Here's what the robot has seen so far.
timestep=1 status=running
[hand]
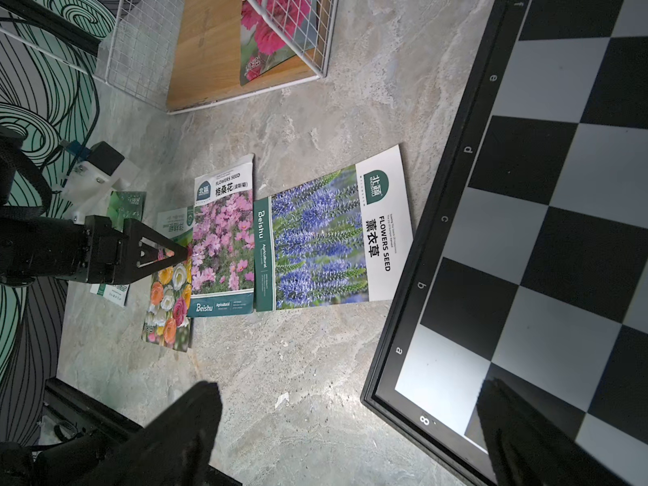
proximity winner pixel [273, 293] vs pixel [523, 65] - Pixel [523, 65]
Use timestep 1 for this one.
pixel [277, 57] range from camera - 294 mm
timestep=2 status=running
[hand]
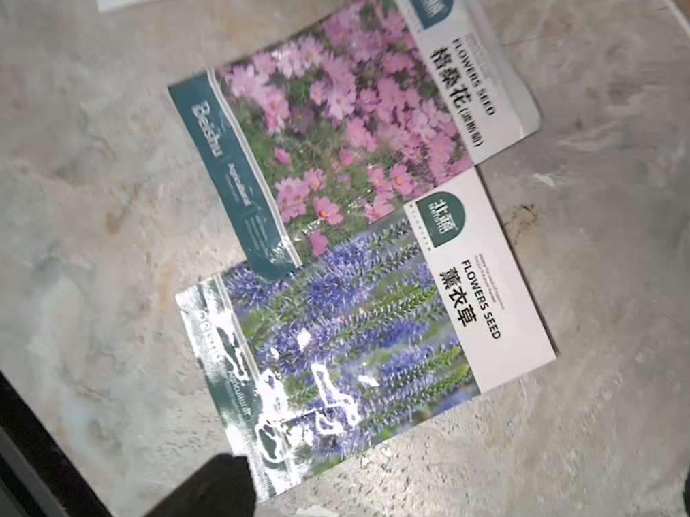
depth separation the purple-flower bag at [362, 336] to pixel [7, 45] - 44 mm
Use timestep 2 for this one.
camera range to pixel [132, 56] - 277 mm
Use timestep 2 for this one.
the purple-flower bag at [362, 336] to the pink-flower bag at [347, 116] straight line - 109 mm
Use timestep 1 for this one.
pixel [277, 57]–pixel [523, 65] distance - 240 mm
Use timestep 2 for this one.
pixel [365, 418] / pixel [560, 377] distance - 106 mm
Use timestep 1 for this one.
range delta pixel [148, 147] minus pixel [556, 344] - 364 mm
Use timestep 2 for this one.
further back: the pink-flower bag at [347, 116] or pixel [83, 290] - Pixel [83, 290]
